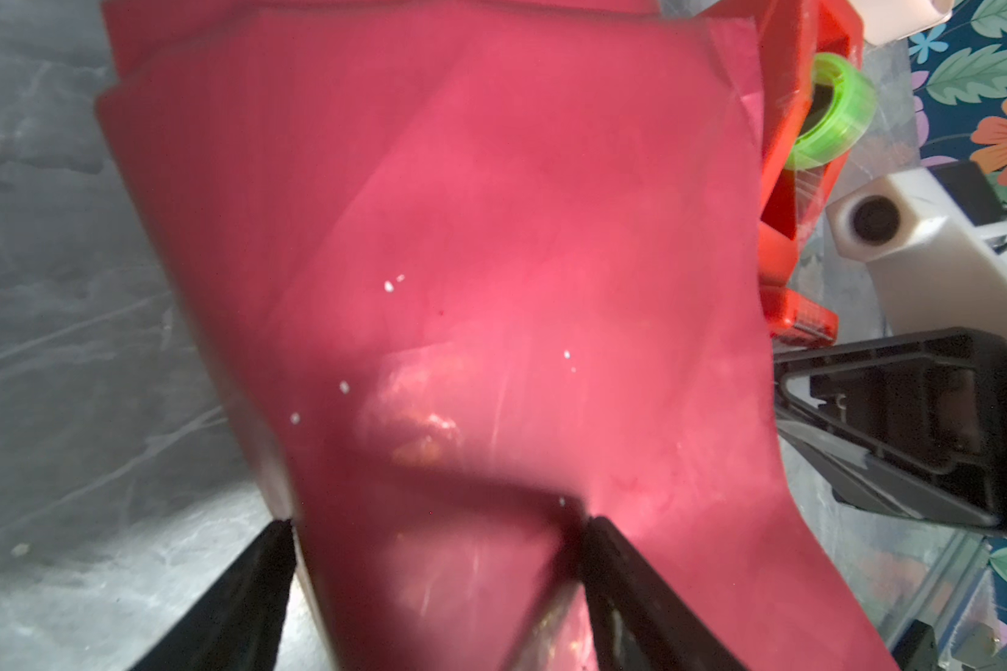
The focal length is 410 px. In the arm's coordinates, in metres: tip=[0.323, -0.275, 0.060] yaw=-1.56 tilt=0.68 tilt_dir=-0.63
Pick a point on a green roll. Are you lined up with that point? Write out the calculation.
Green roll: at (828, 111)
Spot straight below the gripper: (440, 544)
Gap right in the image ≈ 0.163 m
Gap up in the image ≈ 0.126 m
Image right, in the arm's axes = (cos(yaw), sin(yaw)) = (cos(-1.56), sin(-1.56)) = (0.011, -1.000)
Image up, in the arm's axes = (-sin(yaw), cos(yaw)) = (1.000, 0.011)
Move = gap right × image right + gap up × image up = 0.163 × (0.011, -1.000) + 0.126 × (1.000, 0.011) = (0.128, -0.162) m
Target = tip + move = (0.323, -0.275) + (0.128, -0.162) = (0.451, -0.437) m
Length of the move = √(0.128² + (-0.162)²) = 0.206 m
Lined up (within 0.02 m)? 0.206 ≥ 0.02, so no
